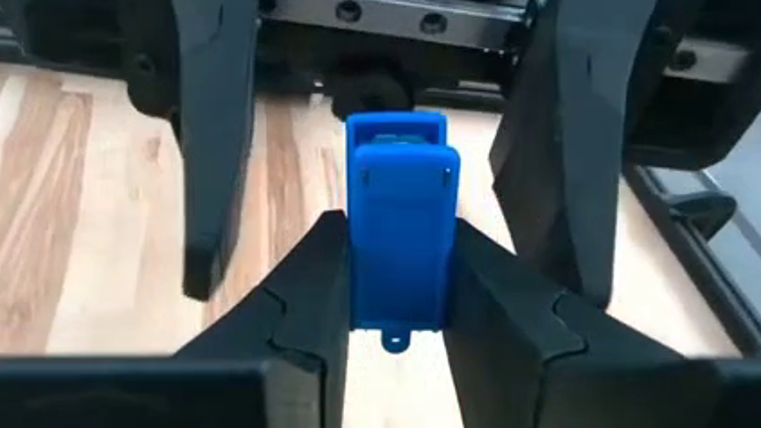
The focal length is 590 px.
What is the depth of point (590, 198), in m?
0.086
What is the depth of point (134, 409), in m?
0.036
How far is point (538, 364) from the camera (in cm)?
6.1
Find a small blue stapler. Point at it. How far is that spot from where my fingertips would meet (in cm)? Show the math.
Where the fingertips would meet: pixel (396, 240), depth ≈ 10.9 cm
Small blue stapler: pixel (402, 218), depth ≈ 9.1 cm
Forward = object depth - fingertip depth = 9.1 - 10.9 = -1.8 cm
Right of the fingertips ≈ -0.1 cm
Down from the fingertips ≈ -0.6 cm
Total distance = √(forward² + right² + down²) = √((-1.8)² + (-0.1)² + (-0.6)²) = 1.9 cm
